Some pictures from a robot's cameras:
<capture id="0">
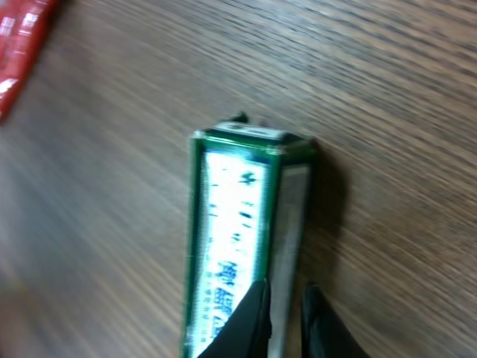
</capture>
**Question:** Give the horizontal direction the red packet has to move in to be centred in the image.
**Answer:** right

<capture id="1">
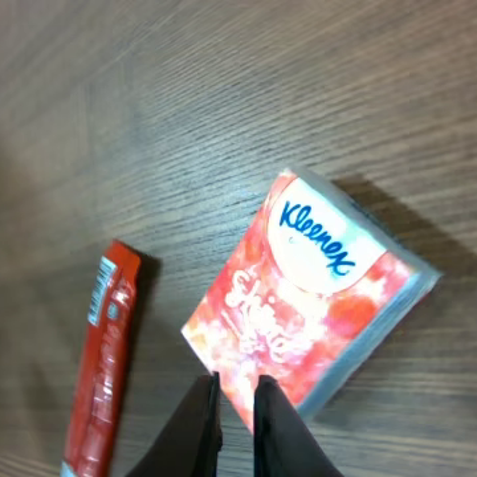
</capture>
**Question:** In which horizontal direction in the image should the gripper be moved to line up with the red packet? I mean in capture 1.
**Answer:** right

